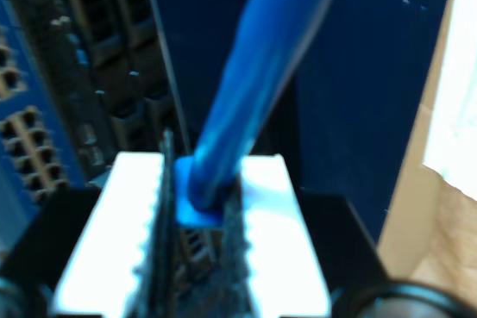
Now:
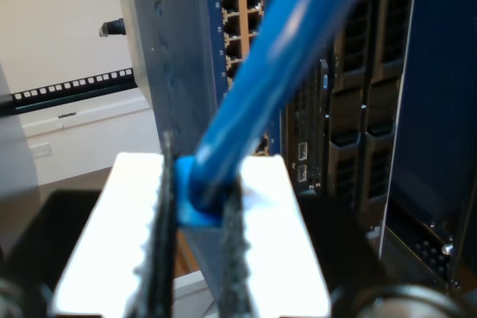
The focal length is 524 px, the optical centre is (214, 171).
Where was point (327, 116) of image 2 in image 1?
[99, 92]
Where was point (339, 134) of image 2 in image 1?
[119, 106]
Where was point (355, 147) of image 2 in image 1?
[140, 116]
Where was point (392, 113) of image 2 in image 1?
[163, 72]
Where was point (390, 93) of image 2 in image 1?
[154, 54]
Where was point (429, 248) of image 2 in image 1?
hidden
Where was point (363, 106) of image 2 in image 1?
[132, 72]
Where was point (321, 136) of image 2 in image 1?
[99, 113]
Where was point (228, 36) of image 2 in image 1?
out of view
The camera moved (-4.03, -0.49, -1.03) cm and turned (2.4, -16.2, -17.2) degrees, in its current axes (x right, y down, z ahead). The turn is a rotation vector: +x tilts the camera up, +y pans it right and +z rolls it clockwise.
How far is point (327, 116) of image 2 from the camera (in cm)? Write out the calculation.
In image 1: (99, 92)
Lens distortion: small
With the camera's turn undone = (99, 92) rotated by (-2.4, 16.2, 17.2) degrees = (272, 107)
Disparity in x = 272 - 327 = -55 px
Pixels from centre = 272 - 214 = 58 px
Depth = (focal length * move right - pixels from centre * move ahead) / disparity = (524 * (-4.03) - 58 * (-1.03)) / (-55) = (-2111.72 - (-59.74)) / (-55) = -2051.98 / (-55) = 37.3 cm
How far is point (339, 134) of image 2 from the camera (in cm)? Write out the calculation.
In image 1: (119, 106)
Lens distortion: small
With the camera's turn undone = (119, 106) rotated by (-2.4, 16.2, 17.2) degrees = (286, 126)
Disparity in x = 286 - 339 = -53 px
Pixels from centre = 286 - 214 = 72 px
Depth = (focal length * move right - pixels from centre * move ahead) / disparity = (524 * (-4.03) - 72 * (-1.03)) / (-53) = (-2111.72 - (-74.16)) / (-53) = -2037.56 / (-53) = 38.4 cm
